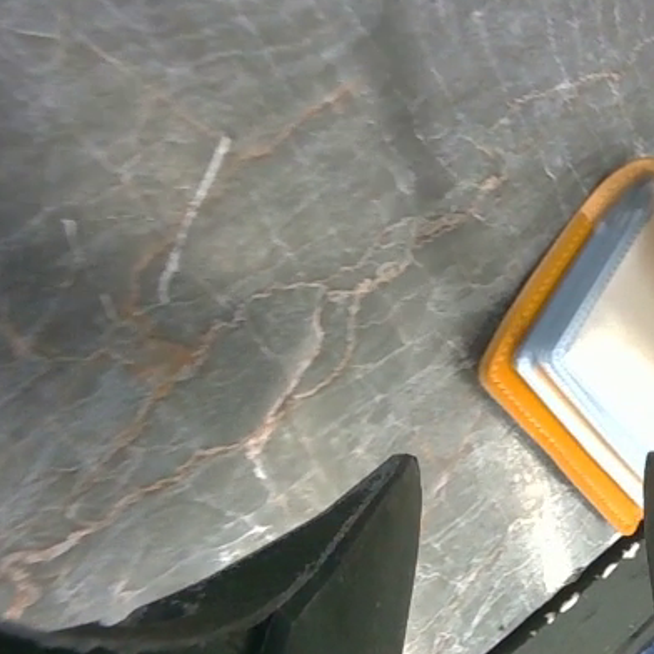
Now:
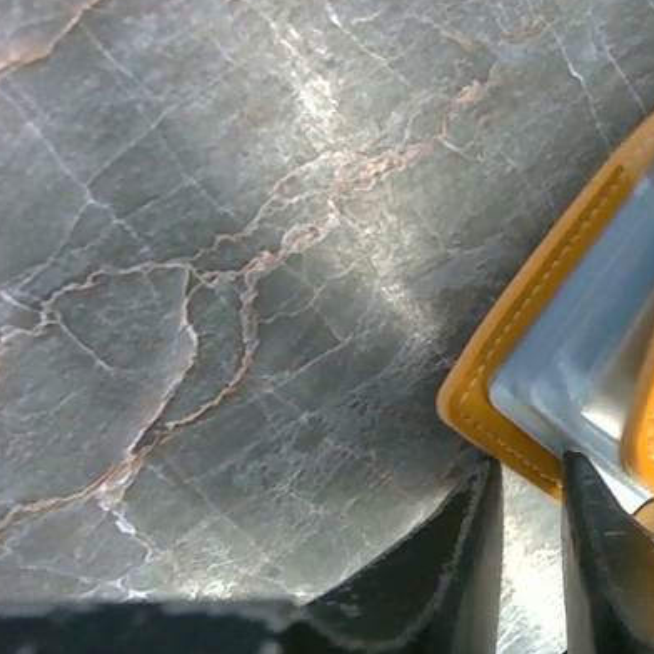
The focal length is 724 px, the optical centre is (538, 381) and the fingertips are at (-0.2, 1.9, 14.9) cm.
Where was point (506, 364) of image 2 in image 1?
[524, 345]
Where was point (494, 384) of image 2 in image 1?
[519, 357]
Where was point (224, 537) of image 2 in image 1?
[318, 487]
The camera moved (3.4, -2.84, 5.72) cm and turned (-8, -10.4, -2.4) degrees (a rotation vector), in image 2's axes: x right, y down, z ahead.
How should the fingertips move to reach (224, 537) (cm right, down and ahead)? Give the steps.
In image 1: (318, 487)
Lens distortion: small
With the camera's turn undone = (318, 487) rotated by (8, 10.4, 2.4) degrees = (455, 377)
Disparity in x = 455 − 224 = 231 px
Pixels from centre = 455 − 538 = -83 px
Depth = (focal length × move right − pixels from centre × move ahead) ÷ disparity = (724 × 3.4 − (-83) × 5.72) ÷ 231 = (2461.6 − (-474.76)) ÷ 231 = 2936.36 ÷ 231 = 12.7 cm
Right of the camera = (x − centre x) × depth ÷ focal length = (224 − 538) × 12.7 ÷ 724 = -5.5 cm
Down from the camera = (y − centre y) × depth ÷ focal length = (537 − 381) × 12.7 ÷ 724 = 2.7 cm
From the fingertips = (right, down, depth) − fingertips = (-5.5, 2.7, 12.7) − (-0.2, 1.9, 14.9) = (-5.3, 0.8, -2.2) cm
Between the fingers? no
